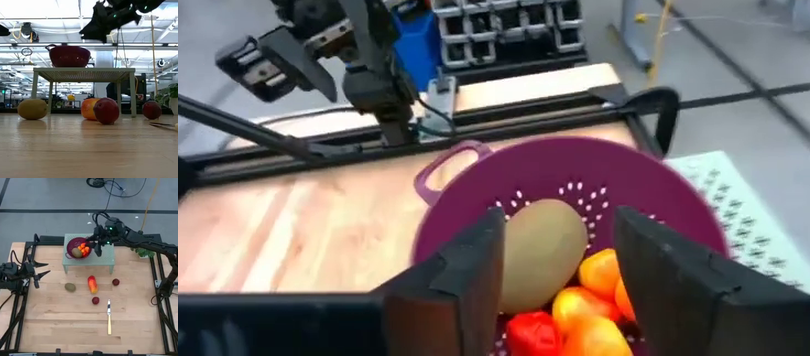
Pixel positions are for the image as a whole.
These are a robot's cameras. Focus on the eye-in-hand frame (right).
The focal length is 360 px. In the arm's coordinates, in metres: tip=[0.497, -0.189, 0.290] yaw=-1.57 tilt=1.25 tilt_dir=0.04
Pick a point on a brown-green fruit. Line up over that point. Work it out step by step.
Brown-green fruit: at (538, 248)
Where the gripper would land: (565, 341)
Gap right in the picture ≈ -0.010 m
Gap up in the picture ≈ 0.047 m
Picture right, in the arm's axes = (cos(yaw), sin(yaw)) = (cos(-1.57), sin(-1.57)) = (0.001, -1.000)
Picture up, in the arm's axes = (-sin(yaw), cos(yaw)) = (1.000, 0.001)
Move = gap right × picture right + gap up × picture up = -0.010 × (0.001, -1.000) + 0.047 × (1.000, 0.001) = (0.047, 0.010) m
Goal = tip + move = (0.497, -0.189) + (0.047, 0.010) = (0.544, -0.179) m
Length of the move = √(0.047² + 0.010²) = 0.048 m
Already lined up (within 0.02 m)? 0.048 ≥ 0.02, so no
